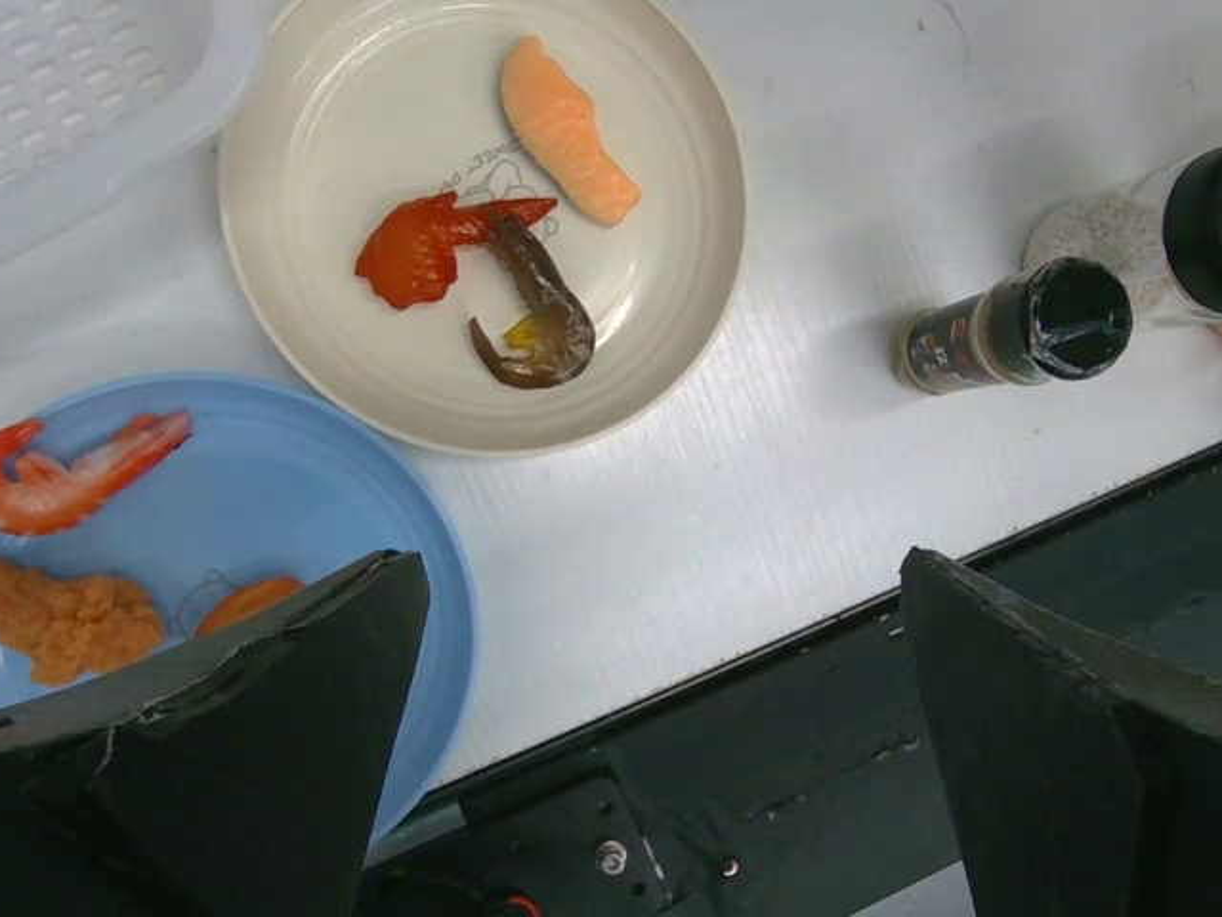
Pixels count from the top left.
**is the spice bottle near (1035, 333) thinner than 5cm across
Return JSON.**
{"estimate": true}

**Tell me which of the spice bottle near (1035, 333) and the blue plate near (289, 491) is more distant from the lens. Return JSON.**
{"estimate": "blue plate"}

